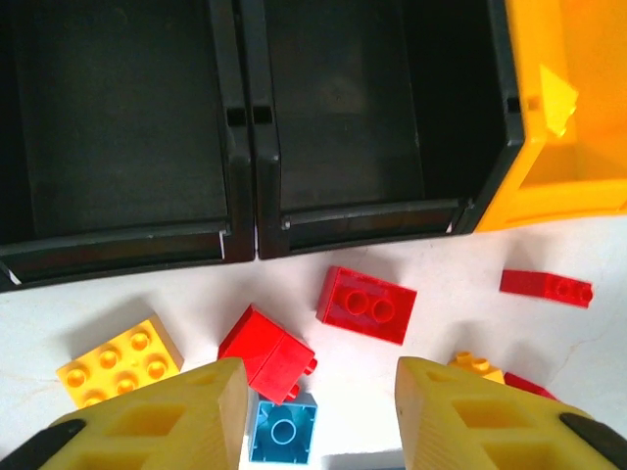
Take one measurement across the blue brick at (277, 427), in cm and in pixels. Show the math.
Real span ≈ 3.2 cm
Edge pixels: (252, 427), (313, 429)
Span in pixels = √((313 - 252)² + (429 - 427)²) = 61 px
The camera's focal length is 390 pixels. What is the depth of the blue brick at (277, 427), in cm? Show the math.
Depth = focal length · real span / span in pixels = 390 · 3.2 / 61 = 20.5 cm
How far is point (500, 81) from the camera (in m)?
0.170
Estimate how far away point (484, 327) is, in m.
0.249
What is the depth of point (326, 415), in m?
0.226
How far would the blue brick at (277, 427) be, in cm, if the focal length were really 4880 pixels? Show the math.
Depth = focal length · real span / span in pixels = 4880 · 3.2 / 61 = 256.0 cm
